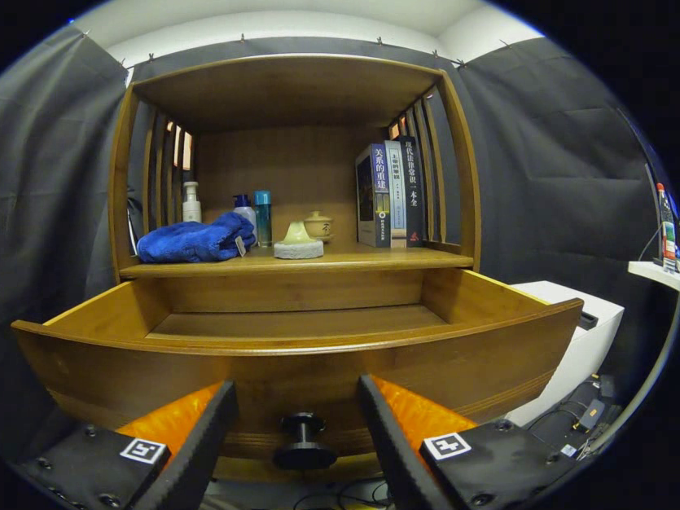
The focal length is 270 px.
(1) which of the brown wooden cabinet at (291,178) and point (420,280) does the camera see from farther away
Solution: brown wooden cabinet at (291,178)
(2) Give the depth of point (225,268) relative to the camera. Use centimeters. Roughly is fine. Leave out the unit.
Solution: 34
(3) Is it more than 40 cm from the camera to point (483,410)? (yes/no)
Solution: no
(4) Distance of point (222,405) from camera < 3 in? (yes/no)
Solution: no
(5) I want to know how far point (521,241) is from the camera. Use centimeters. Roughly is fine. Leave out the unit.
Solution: 126
